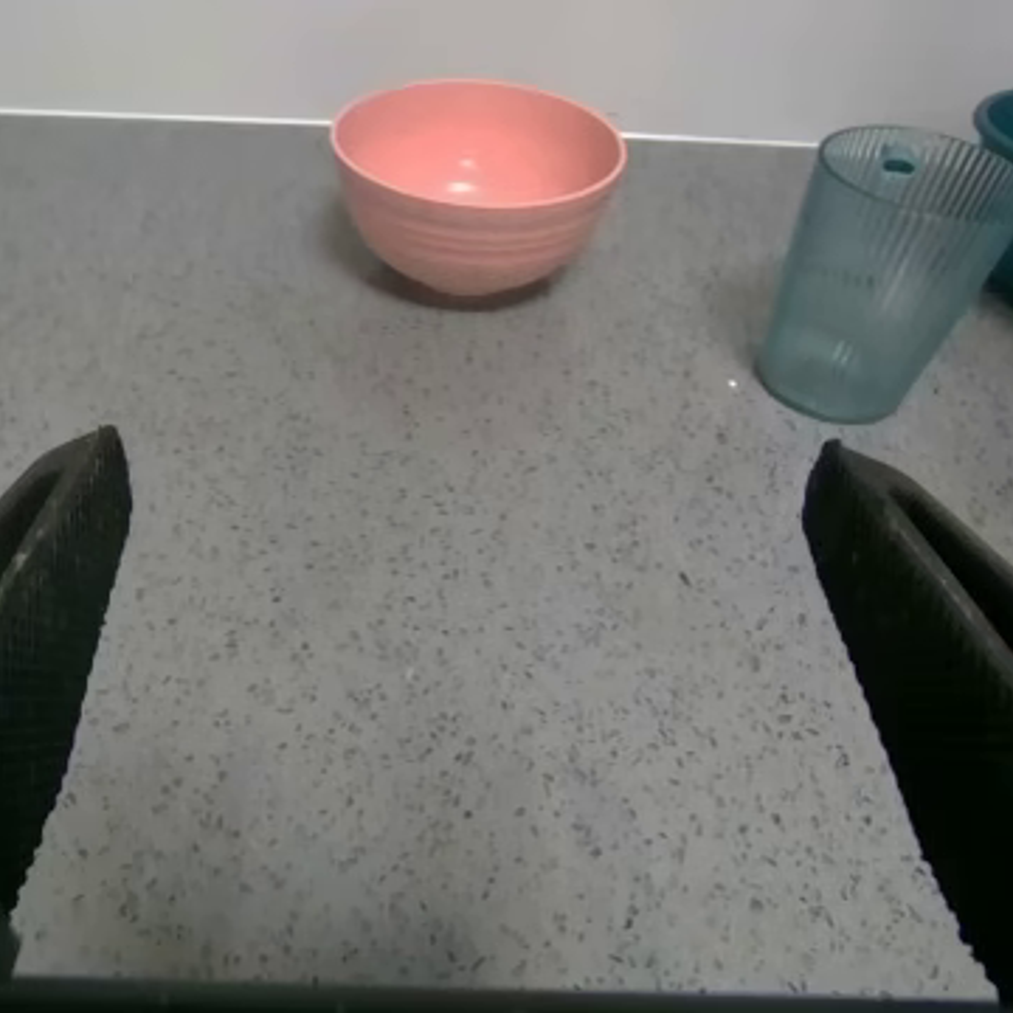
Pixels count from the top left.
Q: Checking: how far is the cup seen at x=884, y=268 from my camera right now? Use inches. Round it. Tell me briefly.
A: The cup seen at x=884, y=268 appears at a camera distance of 14 in.
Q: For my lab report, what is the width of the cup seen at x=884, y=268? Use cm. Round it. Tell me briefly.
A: The real width of the cup seen at x=884, y=268 is roughly 8 cm.
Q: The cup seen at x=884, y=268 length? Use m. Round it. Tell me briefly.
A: From one end to the other, the cup seen at x=884, y=268 is roughly 0.13 m.
